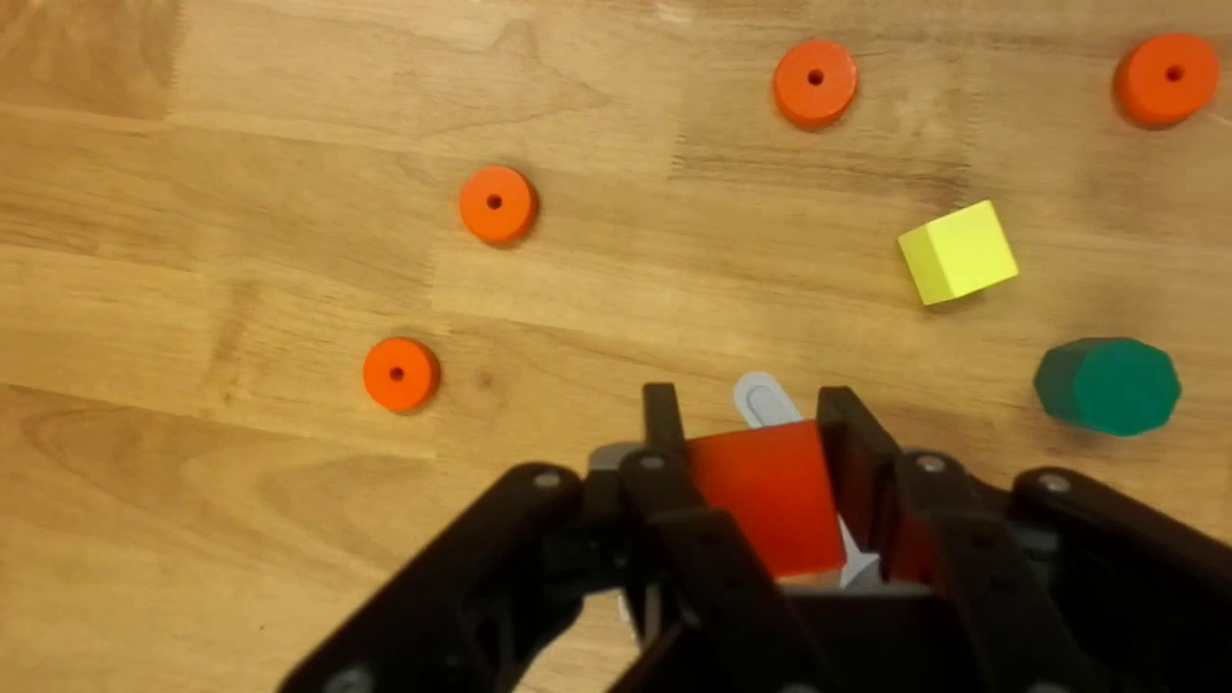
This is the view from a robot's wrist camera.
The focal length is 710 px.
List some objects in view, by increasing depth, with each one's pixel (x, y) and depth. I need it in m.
green octagonal block: [1116, 386], 0.279 m
yellow cube: [965, 251], 0.294 m

